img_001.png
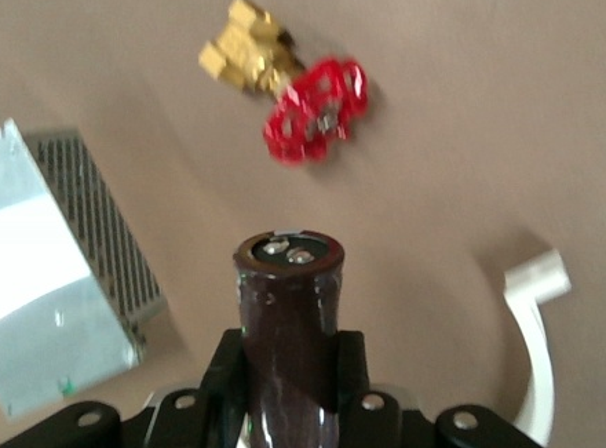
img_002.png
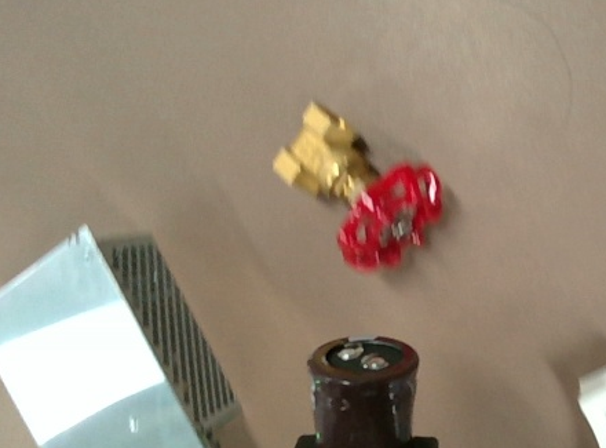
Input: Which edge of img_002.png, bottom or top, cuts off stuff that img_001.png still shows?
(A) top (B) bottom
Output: (B)
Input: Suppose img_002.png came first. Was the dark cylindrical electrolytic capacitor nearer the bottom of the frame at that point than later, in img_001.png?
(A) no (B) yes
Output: (B)
